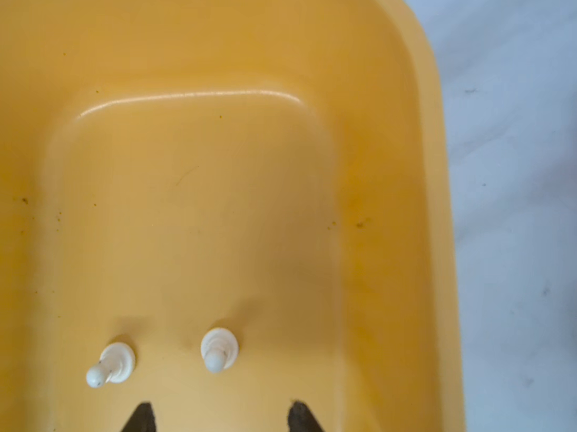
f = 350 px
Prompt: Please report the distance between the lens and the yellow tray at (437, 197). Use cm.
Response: 9.7 cm.

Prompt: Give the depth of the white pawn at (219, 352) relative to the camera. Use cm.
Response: 13.5 cm.

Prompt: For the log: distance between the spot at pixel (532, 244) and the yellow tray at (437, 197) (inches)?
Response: 3.7 in.

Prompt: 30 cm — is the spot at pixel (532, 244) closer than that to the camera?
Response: Yep.

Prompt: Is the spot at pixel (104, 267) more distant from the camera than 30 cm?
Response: Nope.

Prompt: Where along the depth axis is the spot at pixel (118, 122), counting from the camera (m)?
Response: 0.156 m.

